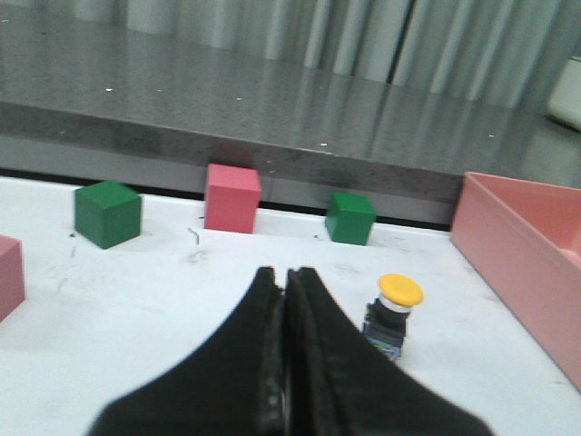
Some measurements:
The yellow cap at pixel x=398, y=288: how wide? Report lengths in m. That'd be about 0.036 m.
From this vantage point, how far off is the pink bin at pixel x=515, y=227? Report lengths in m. Roughly 0.510 m.
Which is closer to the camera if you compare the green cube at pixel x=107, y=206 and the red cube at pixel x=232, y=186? The green cube, I think.
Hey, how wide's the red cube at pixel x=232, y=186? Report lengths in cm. Best guess: 6.1 cm.
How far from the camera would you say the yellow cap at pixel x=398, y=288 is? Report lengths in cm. The yellow cap at pixel x=398, y=288 sits about 37.5 cm away.
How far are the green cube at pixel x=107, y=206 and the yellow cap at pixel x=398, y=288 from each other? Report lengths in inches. They're about 11.2 in apart.
